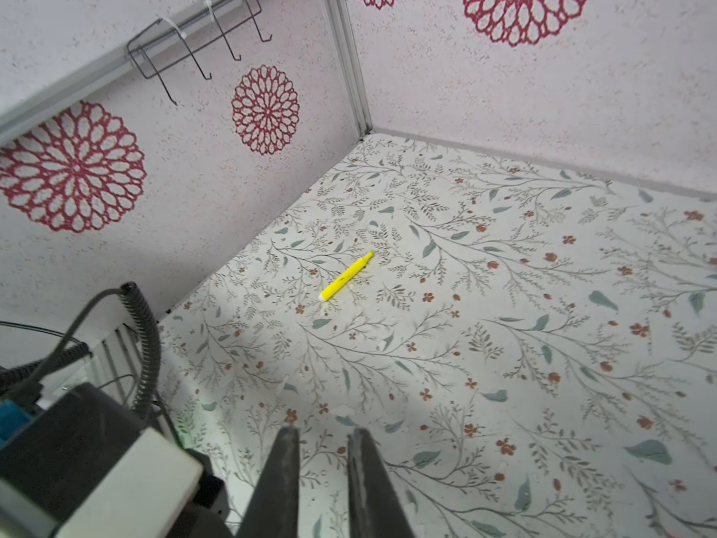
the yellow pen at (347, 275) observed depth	22.1 in
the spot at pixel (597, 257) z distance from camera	19.1 in
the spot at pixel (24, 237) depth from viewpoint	19.0 in
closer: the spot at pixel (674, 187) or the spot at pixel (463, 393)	The spot at pixel (463, 393)
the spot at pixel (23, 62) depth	16.2 in
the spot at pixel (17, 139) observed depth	17.1 in
